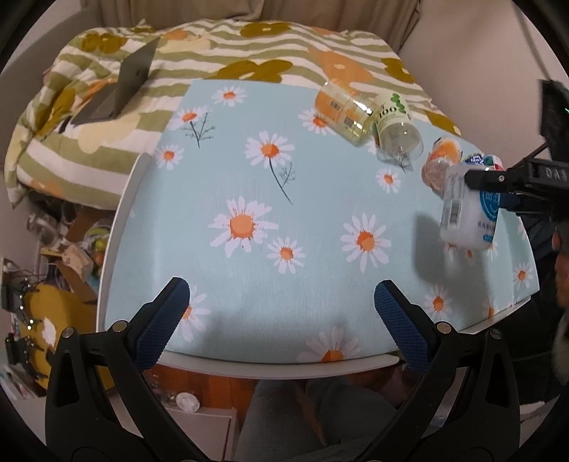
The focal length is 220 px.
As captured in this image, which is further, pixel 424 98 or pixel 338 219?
pixel 424 98

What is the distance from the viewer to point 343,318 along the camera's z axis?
0.190 meters

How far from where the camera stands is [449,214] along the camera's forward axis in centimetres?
16.8

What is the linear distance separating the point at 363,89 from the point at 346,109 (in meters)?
0.589

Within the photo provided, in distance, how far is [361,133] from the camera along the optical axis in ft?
0.897

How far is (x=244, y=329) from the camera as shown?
175mm

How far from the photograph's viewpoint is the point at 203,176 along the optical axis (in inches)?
9.12

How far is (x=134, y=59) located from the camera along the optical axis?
40.2 cm

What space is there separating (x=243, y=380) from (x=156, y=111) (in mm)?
1049

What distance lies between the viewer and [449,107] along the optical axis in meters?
0.764

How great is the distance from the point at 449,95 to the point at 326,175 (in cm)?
109.4

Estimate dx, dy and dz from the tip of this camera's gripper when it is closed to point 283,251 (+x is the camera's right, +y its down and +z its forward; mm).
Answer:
(1, -3, 81)

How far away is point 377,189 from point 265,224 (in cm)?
15.0

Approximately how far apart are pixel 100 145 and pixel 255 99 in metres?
0.520

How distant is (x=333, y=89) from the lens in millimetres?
254

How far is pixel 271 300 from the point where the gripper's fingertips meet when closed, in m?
0.073

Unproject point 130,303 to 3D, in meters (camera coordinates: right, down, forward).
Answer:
(-0.141, 0.080, 0.155)

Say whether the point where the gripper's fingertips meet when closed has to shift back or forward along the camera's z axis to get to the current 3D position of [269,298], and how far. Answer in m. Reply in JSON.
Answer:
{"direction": "forward", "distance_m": 0.060}

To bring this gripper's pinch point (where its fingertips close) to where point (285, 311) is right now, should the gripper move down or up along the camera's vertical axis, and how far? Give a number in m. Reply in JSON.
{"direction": "down", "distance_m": 0.050}

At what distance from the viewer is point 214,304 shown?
0.593ft

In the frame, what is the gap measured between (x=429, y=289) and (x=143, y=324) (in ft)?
0.919

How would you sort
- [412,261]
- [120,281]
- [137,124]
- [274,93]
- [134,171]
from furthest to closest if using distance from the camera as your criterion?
[137,124] > [274,93] > [412,261] > [134,171] > [120,281]

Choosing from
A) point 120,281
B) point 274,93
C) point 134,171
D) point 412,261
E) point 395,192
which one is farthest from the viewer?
point 274,93

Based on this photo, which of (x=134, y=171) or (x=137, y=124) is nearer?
(x=134, y=171)

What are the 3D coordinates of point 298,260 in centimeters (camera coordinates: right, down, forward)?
(1.5, 4.1, 21.0)

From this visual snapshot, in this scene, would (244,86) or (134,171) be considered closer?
(134,171)

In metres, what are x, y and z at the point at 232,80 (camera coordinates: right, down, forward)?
(-0.086, -0.234, 0.315)
